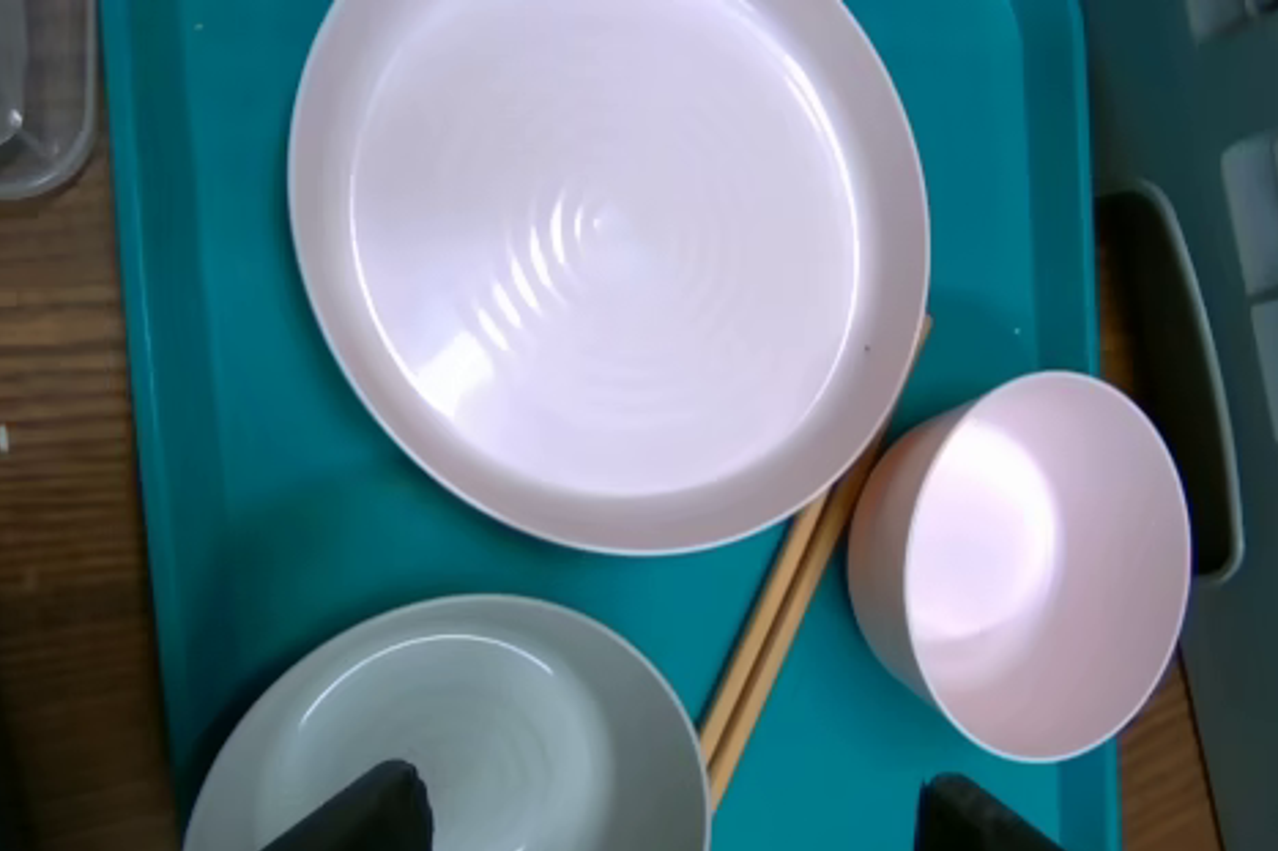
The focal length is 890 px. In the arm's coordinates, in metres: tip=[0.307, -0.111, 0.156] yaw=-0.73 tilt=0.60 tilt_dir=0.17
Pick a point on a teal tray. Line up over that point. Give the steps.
Teal tray: pixel (310, 534)
Going straight down, the gripper lands at: (457, 630)
Offset right in the picture ~ -0.033 m
Offset up in the picture ~ 0.022 m
Picture right, in the arm's axes = (cos(yaw), sin(yaw)) = (cos(-0.73), sin(-0.73)) = (0.745, -0.667)
Picture up, in the arm's axes = (-sin(yaw), cos(yaw)) = (0.667, 0.745)
Move = offset right * picture right + offset up * picture up = -0.033 * (0.745, -0.667) + 0.022 * (0.667, 0.745) = (-0.010, 0.038) m
Goal = tip + move = (0.307, -0.111) + (-0.010, 0.038) = (0.297, -0.073) m
Length of the move = sqrt((-0.010)**2 + 0.038**2) = 0.039 m
Already lined up (within 0.02 m)? 0.039 >= 0.02, so no
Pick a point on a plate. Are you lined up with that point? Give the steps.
Plate: pixel (608, 209)
Going straight down, the gripper lands at: (457, 630)
Offset right in the picture ~ 0.045 m
Offset up in the picture ~ 0.116 m
Picture right, in the arm's axes = (cos(yaw), sin(yaw)) = (cos(-0.73), sin(-0.73)) = (0.745, -0.667)
Picture up, in the arm's axes = (-sin(yaw), cos(yaw)) = (0.667, 0.745)
Move = offset right * picture right + offset up * picture up = 0.045 * (0.745, -0.667) + 0.116 * (0.667, 0.745) = (0.111, 0.056) m
Goal = tip + move = (0.307, -0.111) + (0.111, 0.056) = (0.418, -0.055) m
Length of the move = sqrt(0.111**2 + 0.056**2) = 0.124 m
Lined up (within 0.02 m)? 0.124 >= 0.02, so no
